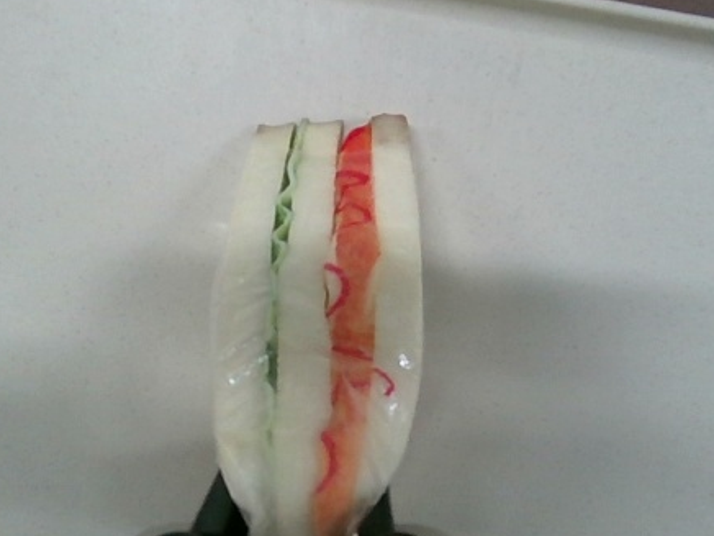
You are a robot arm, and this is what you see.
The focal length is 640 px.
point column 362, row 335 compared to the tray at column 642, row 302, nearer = Point column 362, row 335
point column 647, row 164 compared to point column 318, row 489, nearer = Point column 318, row 489
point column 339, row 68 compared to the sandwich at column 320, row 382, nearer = The sandwich at column 320, row 382
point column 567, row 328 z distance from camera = 212 millimetres
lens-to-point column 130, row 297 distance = 205 millimetres
